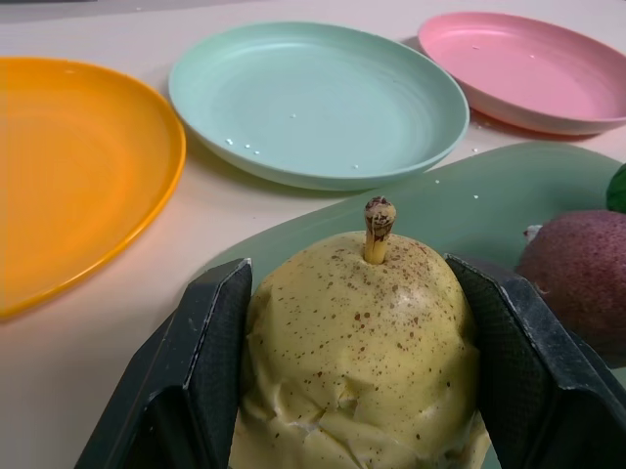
Prompt: Which is more close to camera, the spot at <95, 97> or the spot at <528, 451>?
Response: spot at <528, 451>

Prompt: Of the spot at <386, 176> and the spot at <493, 419>, which is a longer way from the camera?
Response: spot at <386, 176>

Prompt: Give the depth of the spot at <28, 351> relative to the camera. Measure in metres. Leave out the unit.
Response: 0.143

Prompt: quick check: the spot at <420, 430> or the spot at <172, 259> closer to cam?
Response: spot at <420, 430>

Prompt: For the log: distance between the spot at <493, 419> and the spot at <172, 259> (metres)? Leave out the unit.
Response: 0.145

